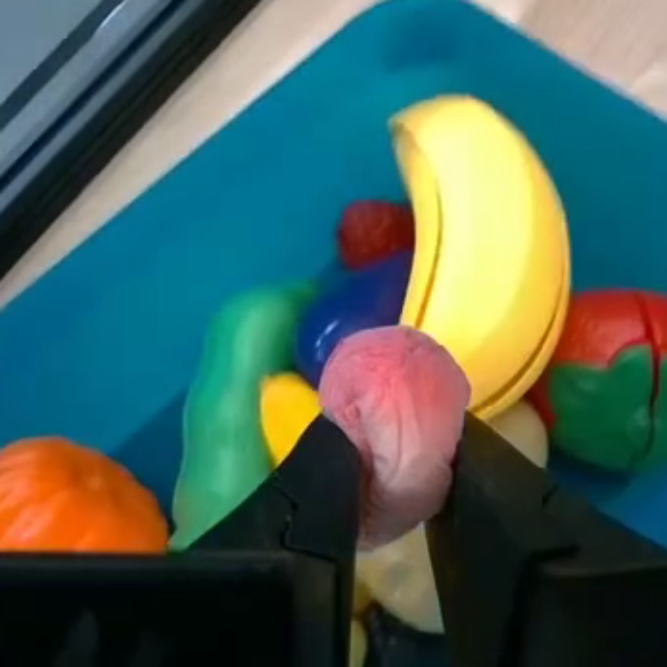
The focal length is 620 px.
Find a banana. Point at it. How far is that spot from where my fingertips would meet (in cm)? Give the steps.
Where the fingertips would meet: at (375, 436), depth ≈ 11.0 cm
Banana: at (485, 301), depth ≈ 12.9 cm
Ahead = object depth - fingertip depth = 12.9 - 11.0 = 1.9 cm
Right of the fingertips ≈ 2.5 cm
Down from the fingertips ≈ -2.5 cm
Straight-line distance = √(ahead² + right² + down²) = √(1.9² + 2.5² + (-2.5)²) = 4.0 cm
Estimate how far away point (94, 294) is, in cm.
16.5
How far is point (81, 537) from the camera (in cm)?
13.6
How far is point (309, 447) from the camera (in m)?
0.086
